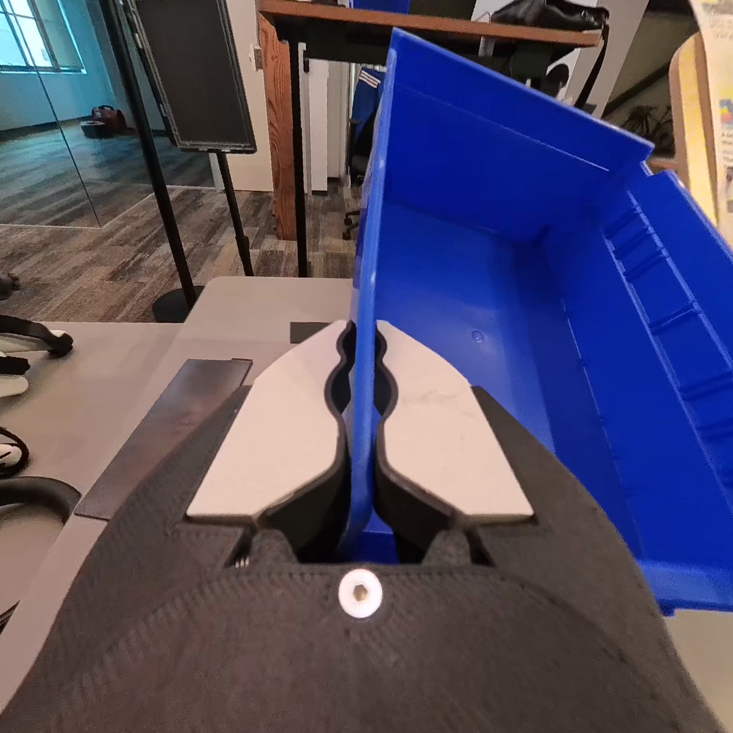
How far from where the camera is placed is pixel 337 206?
11.339ft

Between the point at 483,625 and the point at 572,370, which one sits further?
the point at 572,370

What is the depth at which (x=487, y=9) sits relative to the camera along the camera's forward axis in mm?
3235

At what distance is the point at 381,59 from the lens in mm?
1247

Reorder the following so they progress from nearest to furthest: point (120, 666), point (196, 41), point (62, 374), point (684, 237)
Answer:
point (120, 666) < point (684, 237) < point (62, 374) < point (196, 41)

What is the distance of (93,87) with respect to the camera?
14.882 ft

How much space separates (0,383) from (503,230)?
0.61 meters

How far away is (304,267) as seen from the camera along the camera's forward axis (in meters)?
2.00

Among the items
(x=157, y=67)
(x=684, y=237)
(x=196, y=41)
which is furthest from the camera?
(x=157, y=67)

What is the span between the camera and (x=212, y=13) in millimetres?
712

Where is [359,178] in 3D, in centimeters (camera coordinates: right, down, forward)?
(-5.6, -145.7, 260.8)

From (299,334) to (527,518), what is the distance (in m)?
0.41

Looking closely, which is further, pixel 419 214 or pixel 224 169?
pixel 224 169

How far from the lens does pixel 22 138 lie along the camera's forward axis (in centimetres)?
448.1

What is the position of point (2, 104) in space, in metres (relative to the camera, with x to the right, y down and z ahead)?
(-4.632, -3.337, 4.215)

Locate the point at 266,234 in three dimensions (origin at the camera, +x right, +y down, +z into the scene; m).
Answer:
(-0.808, -1.061, 2.725)

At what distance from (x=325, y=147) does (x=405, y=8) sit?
8.294 feet

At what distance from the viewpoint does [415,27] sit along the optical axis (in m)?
1.13

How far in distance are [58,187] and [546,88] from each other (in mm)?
4831

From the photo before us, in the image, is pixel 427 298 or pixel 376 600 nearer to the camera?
pixel 376 600

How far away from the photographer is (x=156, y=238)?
8.232ft

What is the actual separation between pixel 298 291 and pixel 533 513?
512 millimetres

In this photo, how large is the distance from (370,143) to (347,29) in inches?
60.40
